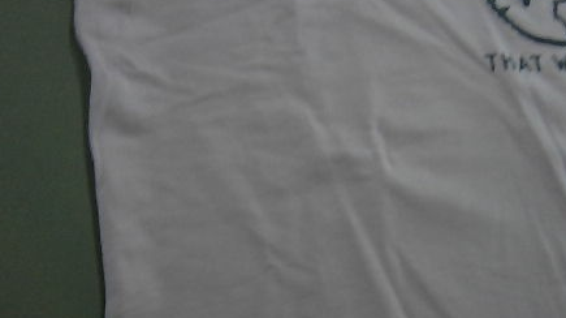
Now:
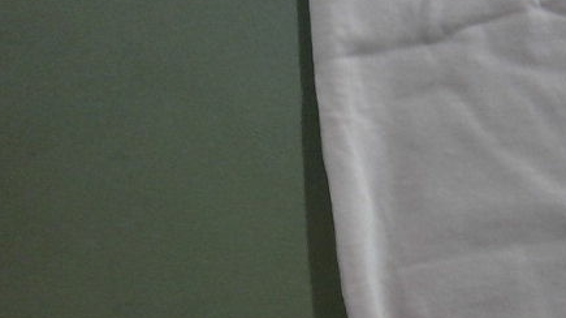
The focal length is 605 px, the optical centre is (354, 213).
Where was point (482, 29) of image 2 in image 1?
out of view
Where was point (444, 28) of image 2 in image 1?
out of view
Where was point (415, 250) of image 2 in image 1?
out of view
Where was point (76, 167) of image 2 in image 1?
out of view
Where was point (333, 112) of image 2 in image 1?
out of view
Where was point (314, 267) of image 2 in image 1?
out of view
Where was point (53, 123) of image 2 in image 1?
out of view
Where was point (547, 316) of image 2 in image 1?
out of view
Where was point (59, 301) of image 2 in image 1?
out of view
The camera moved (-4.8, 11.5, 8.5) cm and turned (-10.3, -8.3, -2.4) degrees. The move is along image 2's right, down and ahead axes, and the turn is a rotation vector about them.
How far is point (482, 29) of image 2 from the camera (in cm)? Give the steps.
Same point in image 1: out of view, so can't triangulate
Estimated depth ≈ 17.7 cm
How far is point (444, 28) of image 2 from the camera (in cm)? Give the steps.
Same point in image 1: out of view, so can't triangulate
Estimated depth ≈ 17.6 cm
